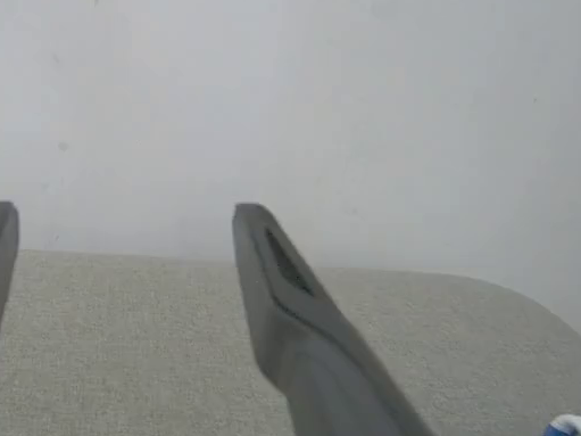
- the spot at pixel (207, 360) camera range: 368 mm
- farther-by the spot at pixel (85, 95) vs the spot at pixel (277, 346): 410 mm
- viewer distance to the spot at pixel (512, 149): 650 mm
- the spot at pixel (346, 192) compared to the spot at pixel (324, 46), nearer: the spot at pixel (324, 46)
- the spot at pixel (85, 95)–the spot at pixel (277, 346) distance: 469 mm
